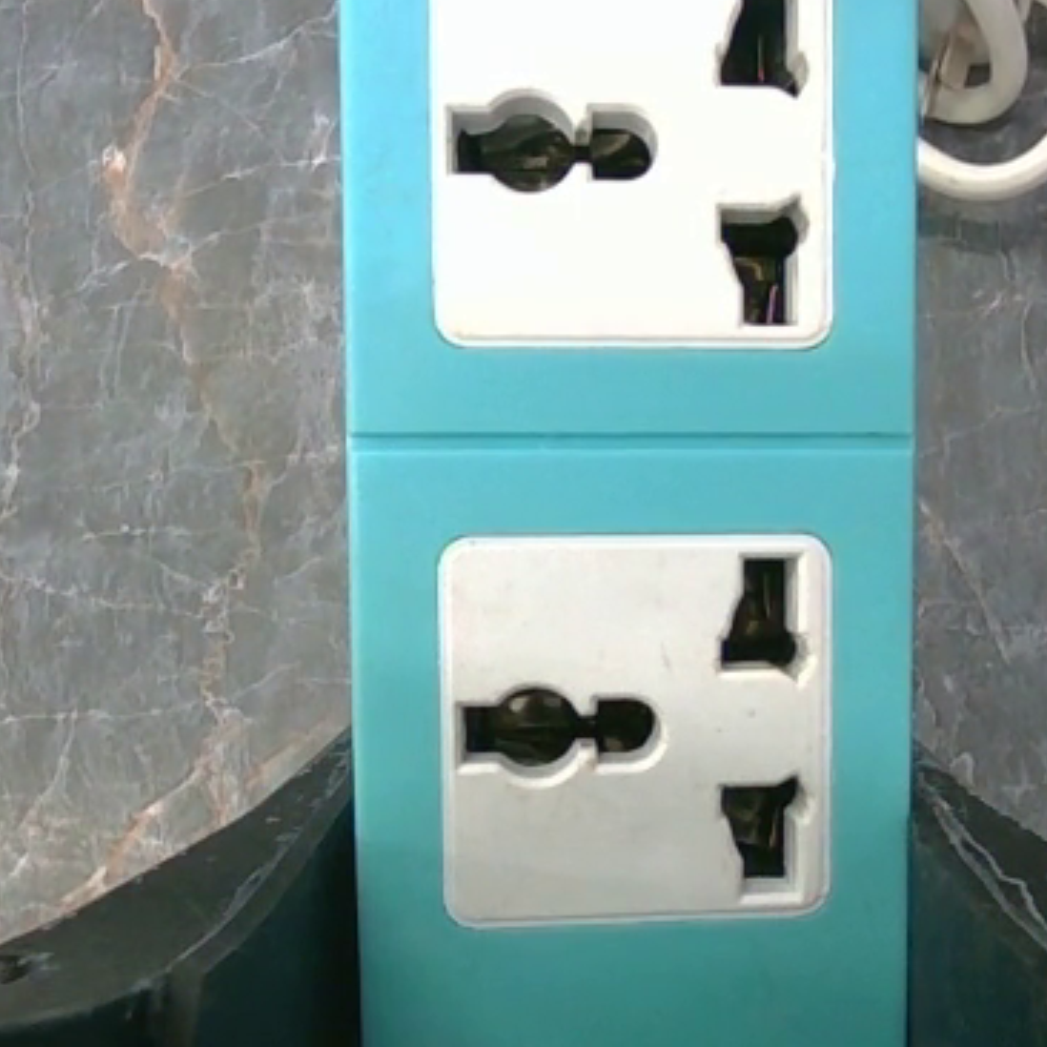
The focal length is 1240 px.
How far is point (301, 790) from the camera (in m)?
0.115
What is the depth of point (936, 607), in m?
0.249
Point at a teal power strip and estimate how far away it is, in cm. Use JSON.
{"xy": [627, 67], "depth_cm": 10.2}
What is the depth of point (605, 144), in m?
0.105
